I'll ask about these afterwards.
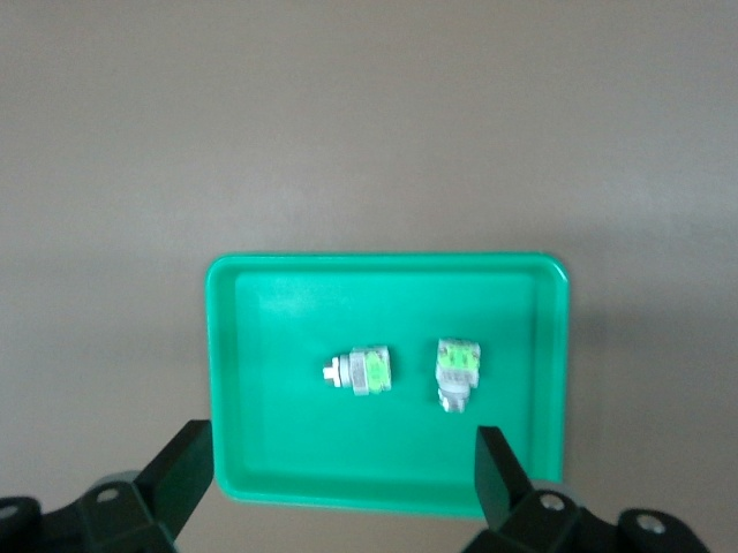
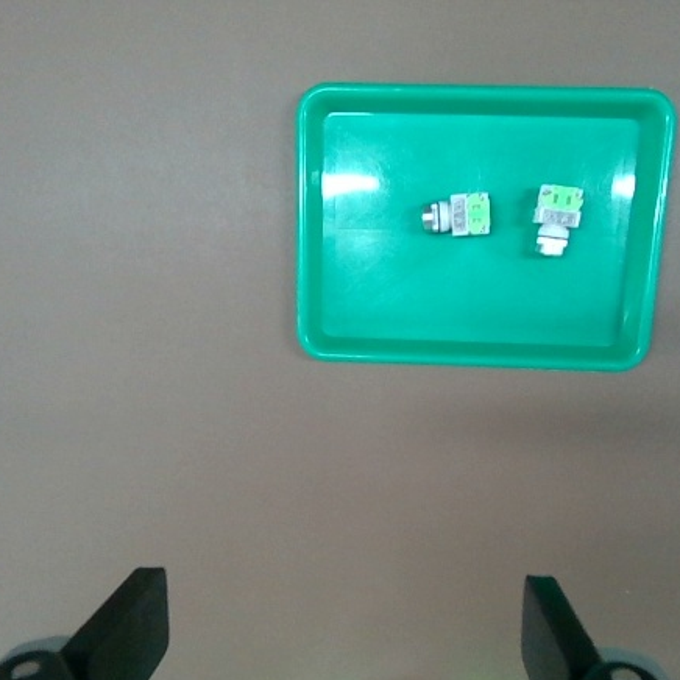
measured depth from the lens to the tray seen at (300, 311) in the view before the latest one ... 18 inches.
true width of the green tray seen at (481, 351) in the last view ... 13 inches.
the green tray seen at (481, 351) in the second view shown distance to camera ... 24 inches.
